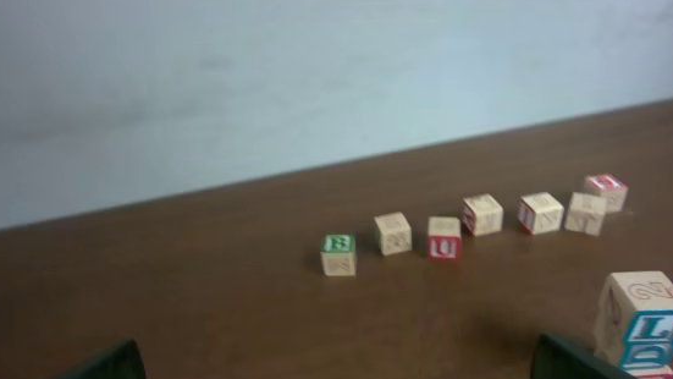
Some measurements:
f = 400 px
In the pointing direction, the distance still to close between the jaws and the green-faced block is 0.27 m.
